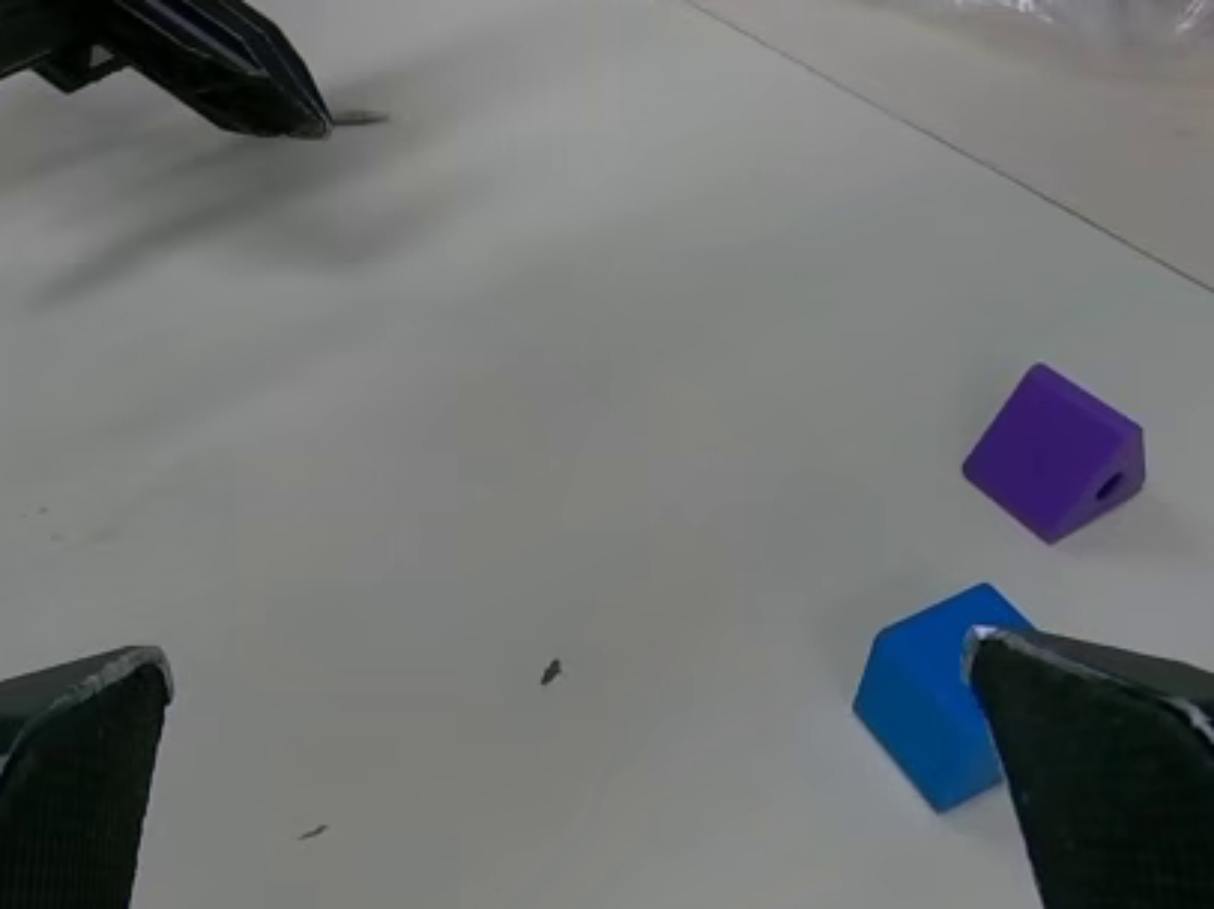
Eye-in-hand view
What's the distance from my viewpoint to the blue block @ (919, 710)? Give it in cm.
22.8
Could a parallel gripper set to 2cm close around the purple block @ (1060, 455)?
no
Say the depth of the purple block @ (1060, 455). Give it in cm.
27.2
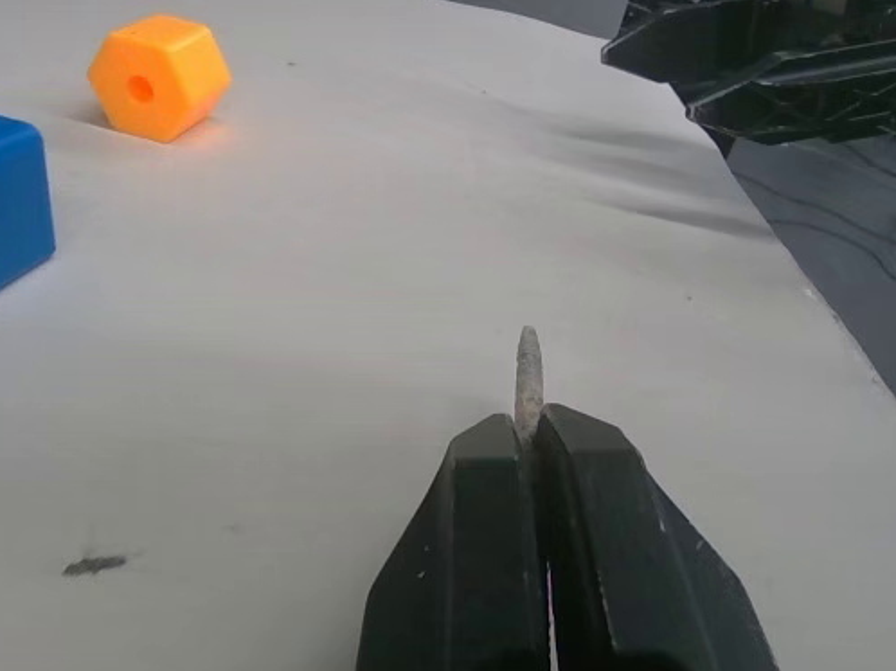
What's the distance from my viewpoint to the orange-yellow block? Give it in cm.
19.9
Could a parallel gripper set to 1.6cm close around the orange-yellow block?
no
